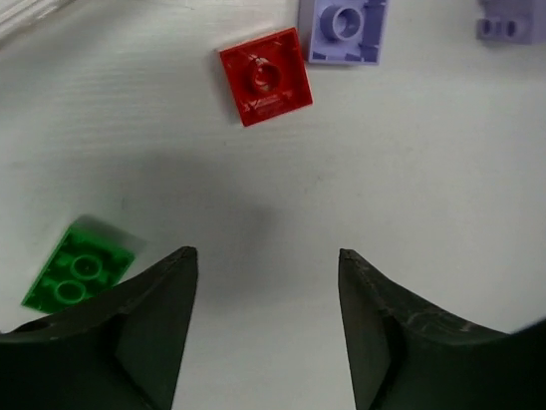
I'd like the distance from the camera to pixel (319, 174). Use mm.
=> Estimated at 210 millimetres.
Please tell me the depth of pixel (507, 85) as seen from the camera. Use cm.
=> I'd estimate 21.1 centimetres.
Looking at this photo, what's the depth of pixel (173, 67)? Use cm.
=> That's 17.2 centimetres.
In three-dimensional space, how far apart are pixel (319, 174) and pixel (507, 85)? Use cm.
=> I get 11.5 centimetres.
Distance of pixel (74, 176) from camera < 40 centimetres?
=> yes
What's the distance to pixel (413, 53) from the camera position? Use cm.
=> 19.2 centimetres.
